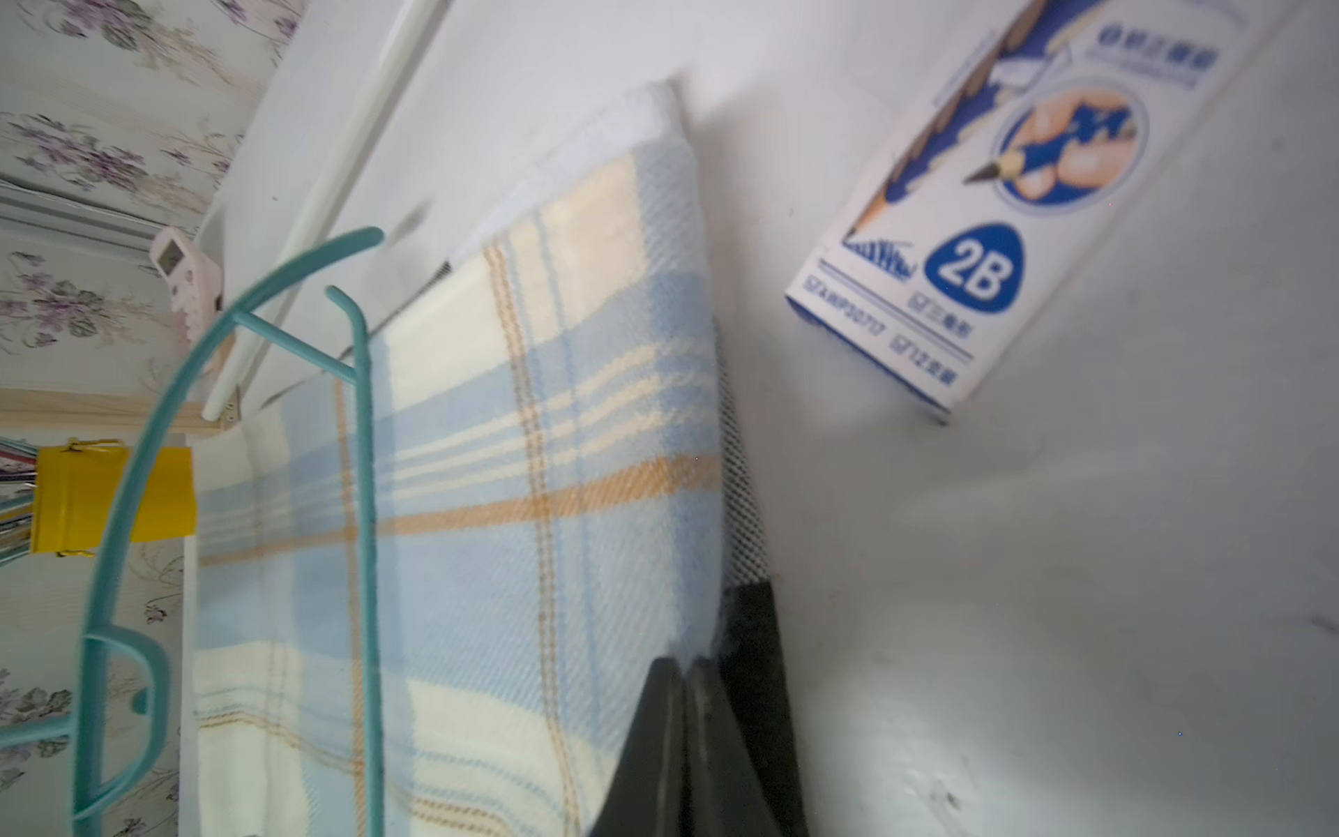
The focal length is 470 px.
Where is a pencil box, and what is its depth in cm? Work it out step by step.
Pixel: (1015, 217)
Opposite edges: (954, 81), (1114, 216)
Size in pixels = sqrt((1114 - 954)^2 + (216 - 81)^2) = 209 px
Actual size: about 4.2 cm
Distance = focal length * actual size / size in pixels = 470 * 4.2 / 209 = 9.4 cm
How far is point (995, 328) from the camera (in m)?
0.10
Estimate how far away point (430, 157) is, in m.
0.26
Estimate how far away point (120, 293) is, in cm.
62.4
